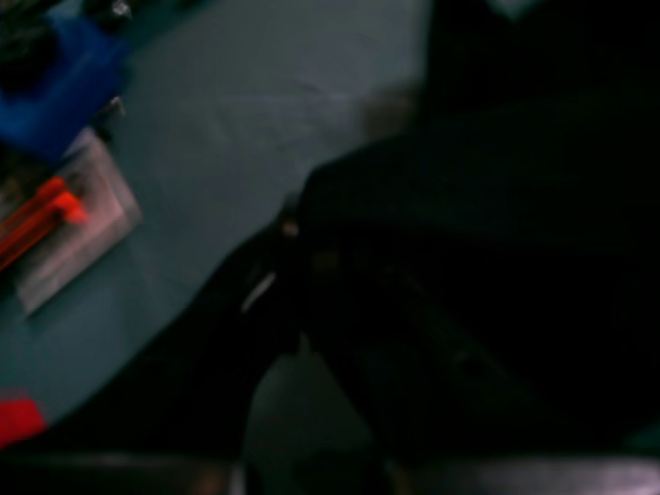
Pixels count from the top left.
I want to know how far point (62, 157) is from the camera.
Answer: 12.0 inches.
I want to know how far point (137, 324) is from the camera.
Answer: 10.1 inches.
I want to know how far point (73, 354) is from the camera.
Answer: 10.3 inches.
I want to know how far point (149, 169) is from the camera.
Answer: 11.4 inches.
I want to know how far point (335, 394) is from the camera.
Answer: 8.4 inches.
